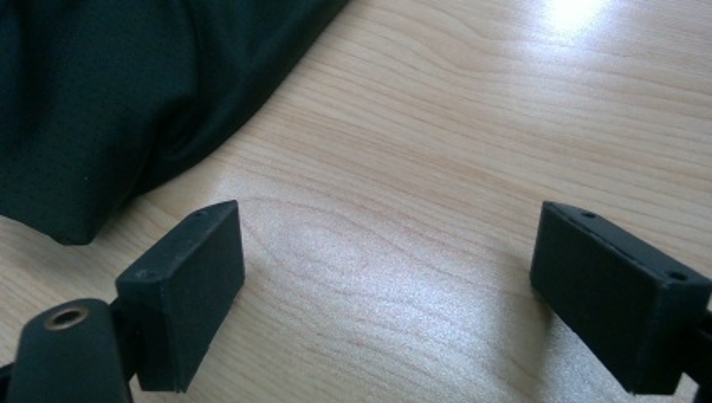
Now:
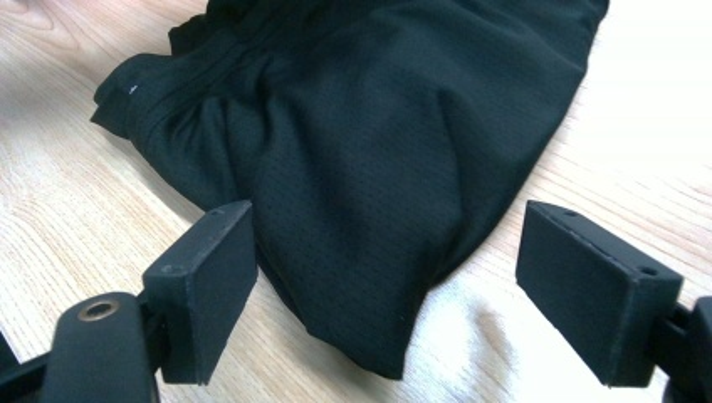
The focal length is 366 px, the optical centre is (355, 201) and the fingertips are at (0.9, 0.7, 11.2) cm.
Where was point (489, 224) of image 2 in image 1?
[239, 109]
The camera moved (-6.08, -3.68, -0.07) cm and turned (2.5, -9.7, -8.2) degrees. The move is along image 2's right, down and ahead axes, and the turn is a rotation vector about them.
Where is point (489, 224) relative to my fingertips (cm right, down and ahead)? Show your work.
Match in image 1: (239, 109)
Lens distortion: small
With the camera's turn undone = (239, 109) rotated by (-2.5, 9.7, 8.2) degrees = (317, 118)
Parallax in x = 317 - 489 = -172 px
Pixels from centre = 317 - 355 = -38 px
Depth = (focal length * move right - pixels from centre * move ahead) / parallax = (366 * (-6.08) - (-38) * (-0.07)) / (-172) = (-2225.28 - 2.66) / (-172) = -2227.94 / (-172) = 13.0 cm
Right of the camera = (x - centre x) * depth / focal length = (489 - 355) * 13.0 / 366 = 4.8 cm
Down from the camera = (y - centre y) * depth / focal length = (224 - 201) * 13.0 / 366 = 0.8 cm
From the fingertips = (right, down, depth) - fingertips = (4.8, 0.8, 13.0) - (0.9, 0.7, 11.2) = (3.9, 0.1, 1.8) cm
Between the fingers? no
